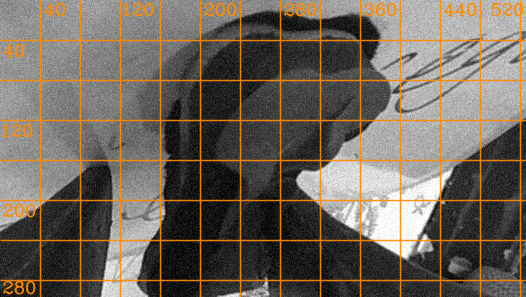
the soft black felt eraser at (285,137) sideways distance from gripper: Right: 0.7 inches
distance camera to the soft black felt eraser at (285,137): 4.2 inches
